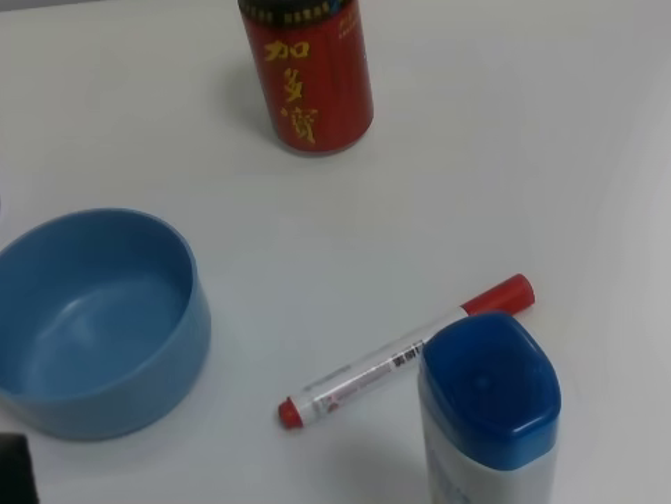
> Could you estimate how far the spot at pixel (x=256, y=364) is from the camera?
420 millimetres
> Depth-wise, the spot at pixel (x=220, y=92) or the spot at pixel (x=410, y=247): which comes first?
the spot at pixel (x=410, y=247)
> How much farther than the spot at pixel (x=588, y=424) is the spot at pixel (x=531, y=282) from the camera?
57 millimetres
> Is the spot at pixel (x=239, y=496) or is the spot at pixel (x=392, y=135) the farther one from the camera?
the spot at pixel (x=392, y=135)
> How far is the spot at pixel (x=588, y=424) to the spot at pixel (x=410, y=247)?
137 millimetres
